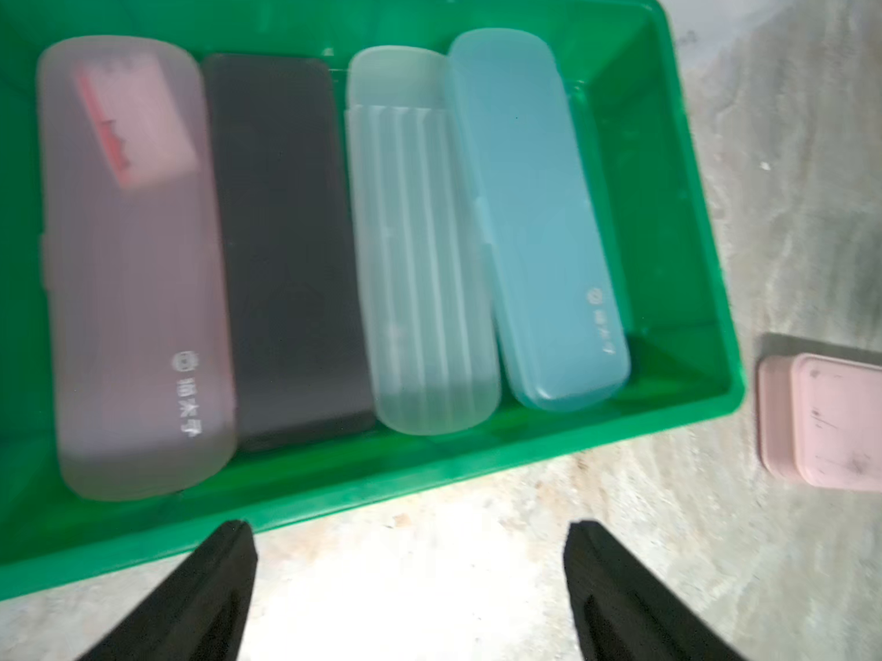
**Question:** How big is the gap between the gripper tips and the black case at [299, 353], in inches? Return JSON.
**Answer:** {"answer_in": 4.8}

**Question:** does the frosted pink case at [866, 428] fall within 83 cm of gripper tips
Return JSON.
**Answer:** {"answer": true}

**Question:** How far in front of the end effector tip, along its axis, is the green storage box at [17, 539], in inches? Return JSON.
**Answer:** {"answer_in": 1.2}

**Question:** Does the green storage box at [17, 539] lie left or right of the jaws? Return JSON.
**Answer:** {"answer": "left"}

